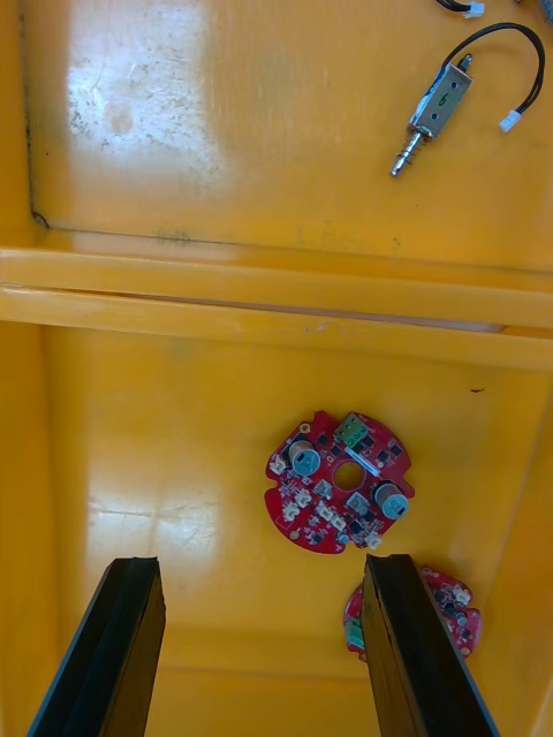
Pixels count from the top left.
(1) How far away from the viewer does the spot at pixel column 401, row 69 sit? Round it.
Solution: The camera is 0.22 m from the spot at pixel column 401, row 69.
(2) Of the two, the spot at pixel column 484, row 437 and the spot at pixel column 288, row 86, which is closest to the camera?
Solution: the spot at pixel column 288, row 86
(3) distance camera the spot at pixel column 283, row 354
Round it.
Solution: 0.26 m or so.
